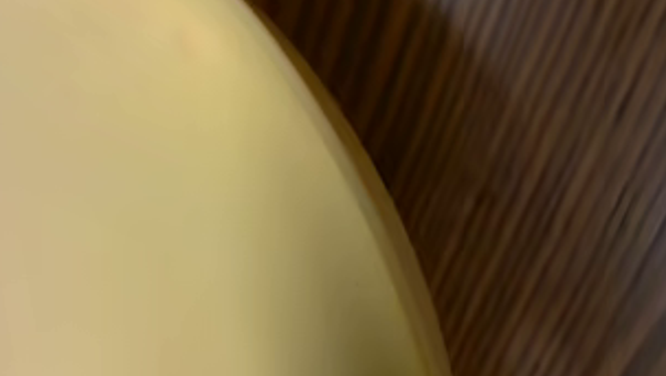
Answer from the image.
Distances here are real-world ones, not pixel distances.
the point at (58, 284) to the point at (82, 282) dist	0.5 cm.
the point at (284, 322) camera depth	10.1 cm.
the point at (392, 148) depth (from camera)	12.9 cm.
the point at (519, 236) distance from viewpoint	12.7 cm.
